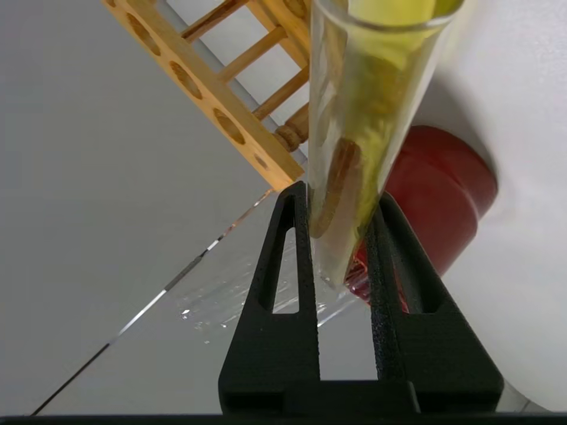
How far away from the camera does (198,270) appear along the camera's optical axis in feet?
1.28

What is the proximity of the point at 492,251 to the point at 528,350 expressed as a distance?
0.15m

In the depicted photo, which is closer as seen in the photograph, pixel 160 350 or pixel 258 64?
pixel 258 64

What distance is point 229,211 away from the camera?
395 mm

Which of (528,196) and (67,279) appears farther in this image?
(67,279)

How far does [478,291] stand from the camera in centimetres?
32.8

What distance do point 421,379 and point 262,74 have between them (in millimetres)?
317

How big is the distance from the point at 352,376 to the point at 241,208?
0.727ft

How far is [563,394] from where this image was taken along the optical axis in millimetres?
347

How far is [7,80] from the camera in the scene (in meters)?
0.36

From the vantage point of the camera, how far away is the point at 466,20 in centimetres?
14.7

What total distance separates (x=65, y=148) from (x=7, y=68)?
86 mm

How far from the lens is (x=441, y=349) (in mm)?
71

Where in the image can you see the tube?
(361, 130)

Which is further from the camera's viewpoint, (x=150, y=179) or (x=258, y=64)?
(x=150, y=179)

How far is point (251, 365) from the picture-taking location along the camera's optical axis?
0.07m

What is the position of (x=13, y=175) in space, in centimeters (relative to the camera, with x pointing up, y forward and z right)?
(3.4, 35.8, -24.5)

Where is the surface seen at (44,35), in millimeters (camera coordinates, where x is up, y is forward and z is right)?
(165, 363, -223)
